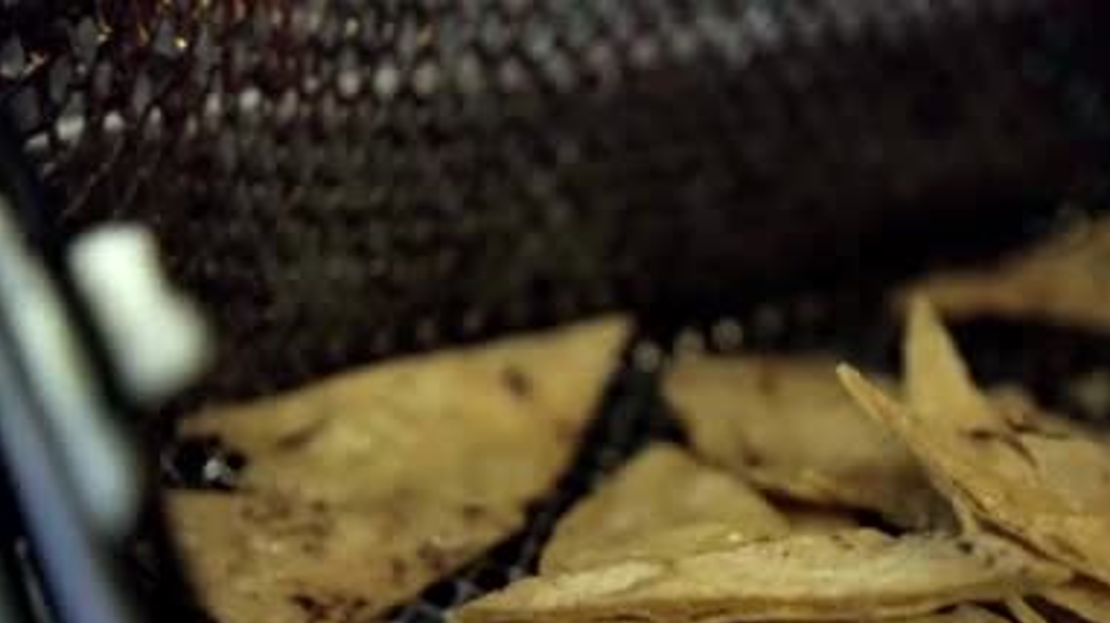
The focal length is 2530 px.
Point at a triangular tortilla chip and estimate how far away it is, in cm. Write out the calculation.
Pixel: (761, 589)
Edges: (458, 612), (1064, 572)
Span in the image = √((1064 − 458)² + (612 − 572)²) = 607 px
Physical span ≈ 7.0 cm
Depth = focal length × physical span ÷ span in the image = 2530 × 7.0 ÷ 607 = 29.2 cm
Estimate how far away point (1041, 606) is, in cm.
29.9
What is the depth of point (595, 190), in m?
0.374
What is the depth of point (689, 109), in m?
0.378
